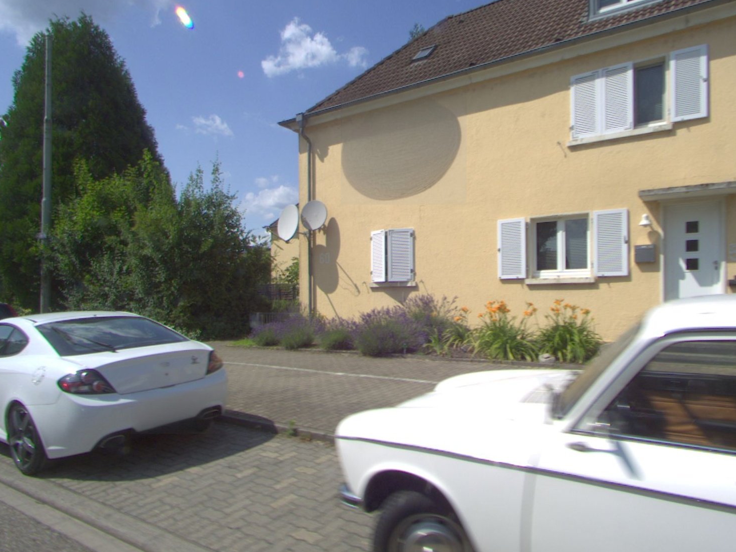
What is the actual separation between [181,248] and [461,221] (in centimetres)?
862

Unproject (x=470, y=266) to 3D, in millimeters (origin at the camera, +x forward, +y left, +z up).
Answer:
(11746, -2478, 204)

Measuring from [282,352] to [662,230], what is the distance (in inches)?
330

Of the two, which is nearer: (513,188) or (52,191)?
(513,188)

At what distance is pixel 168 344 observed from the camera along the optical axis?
487cm

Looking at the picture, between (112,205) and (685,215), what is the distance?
17.7 meters

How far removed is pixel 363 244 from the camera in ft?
45.0

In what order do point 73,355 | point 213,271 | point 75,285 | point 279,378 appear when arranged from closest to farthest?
point 73,355, point 279,378, point 213,271, point 75,285

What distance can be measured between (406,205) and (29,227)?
15463mm

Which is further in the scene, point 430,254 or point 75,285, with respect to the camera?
point 75,285

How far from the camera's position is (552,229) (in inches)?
425

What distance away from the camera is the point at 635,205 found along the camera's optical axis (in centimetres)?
957

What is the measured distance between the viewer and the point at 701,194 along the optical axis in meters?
8.67

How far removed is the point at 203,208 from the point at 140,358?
12163 millimetres

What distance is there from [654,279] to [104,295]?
16.7m

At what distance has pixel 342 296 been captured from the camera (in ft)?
46.4

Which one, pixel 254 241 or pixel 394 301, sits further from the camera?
pixel 254 241

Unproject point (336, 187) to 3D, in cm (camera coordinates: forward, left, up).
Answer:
(1437, 87, 243)

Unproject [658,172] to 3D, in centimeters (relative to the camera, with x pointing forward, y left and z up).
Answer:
(937, -574, 197)

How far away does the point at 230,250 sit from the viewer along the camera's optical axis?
16.0 metres

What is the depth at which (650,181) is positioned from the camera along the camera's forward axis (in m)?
9.43

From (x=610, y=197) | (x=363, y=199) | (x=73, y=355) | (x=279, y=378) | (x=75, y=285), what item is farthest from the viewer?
(x=75, y=285)

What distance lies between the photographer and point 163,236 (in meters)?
15.7
